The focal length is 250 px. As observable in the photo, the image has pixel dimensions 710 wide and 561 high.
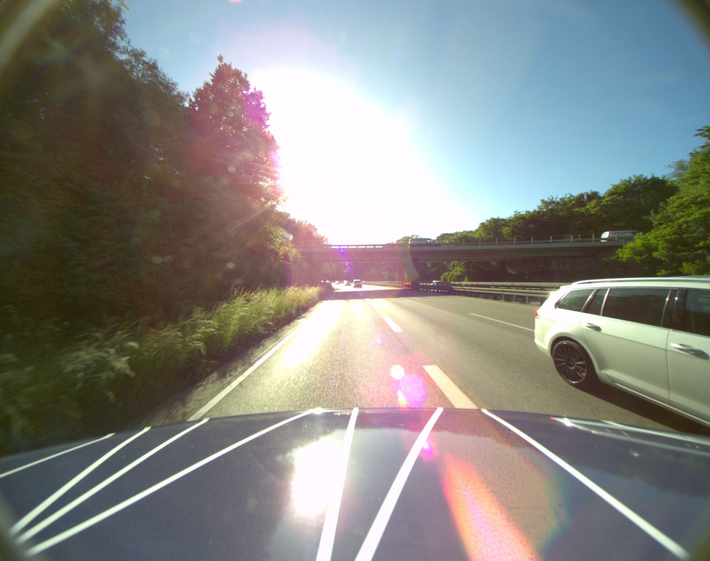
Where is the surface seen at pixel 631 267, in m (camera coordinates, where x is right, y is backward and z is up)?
(27.24, -24.66, 1.55)

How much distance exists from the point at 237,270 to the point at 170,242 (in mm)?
4116

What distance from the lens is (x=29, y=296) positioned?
4.96m

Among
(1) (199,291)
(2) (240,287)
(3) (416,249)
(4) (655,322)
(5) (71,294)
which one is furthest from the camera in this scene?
(3) (416,249)

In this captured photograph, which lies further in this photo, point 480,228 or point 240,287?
point 480,228

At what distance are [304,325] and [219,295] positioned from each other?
486 centimetres

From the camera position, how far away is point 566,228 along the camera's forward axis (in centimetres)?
4688

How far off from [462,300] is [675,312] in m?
14.3

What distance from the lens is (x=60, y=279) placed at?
5.36 m

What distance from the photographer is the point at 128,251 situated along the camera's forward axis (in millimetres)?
7008

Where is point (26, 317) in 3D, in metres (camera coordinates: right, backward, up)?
(-6.57, -4.97, -0.69)

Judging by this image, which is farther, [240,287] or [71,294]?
[240,287]

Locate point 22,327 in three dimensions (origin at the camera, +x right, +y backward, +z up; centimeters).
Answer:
(-653, -487, -86)

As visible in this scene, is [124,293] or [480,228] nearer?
[124,293]

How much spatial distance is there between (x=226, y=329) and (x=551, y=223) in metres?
59.4

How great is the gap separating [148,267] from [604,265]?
4043 cm

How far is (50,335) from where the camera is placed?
5501 mm

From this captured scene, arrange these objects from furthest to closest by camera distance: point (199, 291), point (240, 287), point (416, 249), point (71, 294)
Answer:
point (416, 249), point (240, 287), point (199, 291), point (71, 294)

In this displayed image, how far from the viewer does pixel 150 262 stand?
25.7ft

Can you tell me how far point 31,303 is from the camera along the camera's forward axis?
5.13 m

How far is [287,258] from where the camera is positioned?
23.8 meters

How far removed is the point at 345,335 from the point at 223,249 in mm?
7262

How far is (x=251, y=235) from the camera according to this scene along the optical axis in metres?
14.3
